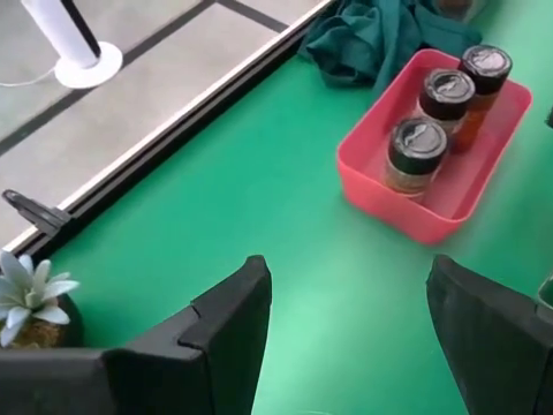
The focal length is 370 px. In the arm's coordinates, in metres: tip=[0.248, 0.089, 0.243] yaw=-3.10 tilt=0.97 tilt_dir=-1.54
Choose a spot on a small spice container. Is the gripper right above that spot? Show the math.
Small spice container: pixel (418, 144)
Where the gripper would land: (323, 404)
Offset right in the image: about 0.072 m
Offset up in the image: about 0.161 m
Image right, in the arm's axes = (cos(yaw), sin(yaw)) = (cos(-3.10), sin(-3.10)) = (-0.999, -0.042)
Image up, in the arm's axes = (-sin(yaw), cos(yaw)) = (0.042, -0.999)
Move = offset right * image right + offset up * image up = 0.072 * (-0.999, -0.042) + 0.161 * (0.042, -0.999) = (-0.065, -0.164) m
Goal = tip + move = (0.248, 0.089) + (-0.065, -0.164) = (0.183, -0.075) m
Distance to move = sqrt((-0.065)^2 + (-0.164)^2) = 0.176 m
Lined up (within 0.02 m)? 0.176 >= 0.02, so no
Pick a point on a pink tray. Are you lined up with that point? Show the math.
Pink tray: pixel (429, 219)
Where the gripper would land: (323, 404)
Offset right in the image: about 0.088 m
Offset up in the image: about 0.129 m
Image right, in the arm's axes = (cos(yaw), sin(yaw)) = (cos(-3.10), sin(-3.10)) = (-0.999, -0.042)
Image up, in the arm's axes = (-sin(yaw), cos(yaw)) = (0.042, -0.999)
Move = offset right * image right + offset up * image up = 0.088 * (-0.999, -0.042) + 0.129 * (0.042, -0.999) = (-0.082, -0.133) m
Goal = tip + move = (0.248, 0.089) + (-0.082, -0.133) = (0.166, -0.044) m
Distance to move = sqrt((-0.082)^2 + (-0.133)^2) = 0.156 m
Lined up (within 0.02 m)? 0.156 >= 0.02, so no
